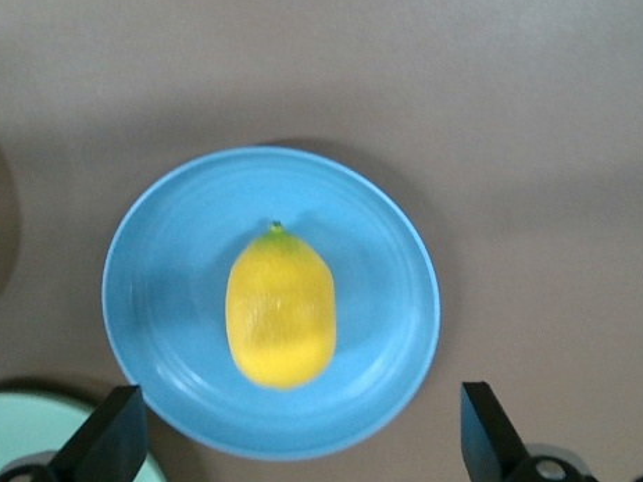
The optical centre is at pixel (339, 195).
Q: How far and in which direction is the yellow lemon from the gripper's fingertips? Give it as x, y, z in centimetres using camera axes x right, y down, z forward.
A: [-1.8, -0.2, 11.2]
